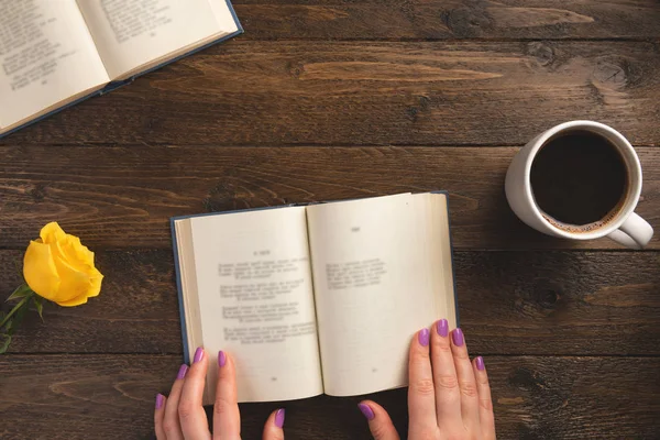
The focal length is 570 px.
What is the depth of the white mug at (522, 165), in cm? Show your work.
Edge pixels: (504, 184), (643, 184)
Real size ~ 14.9 cm
Apparent size = 643 - 504 = 139 px
Depth = focal length * real size / apparent size = 570 * 14.9 / 139 = 61.1 cm
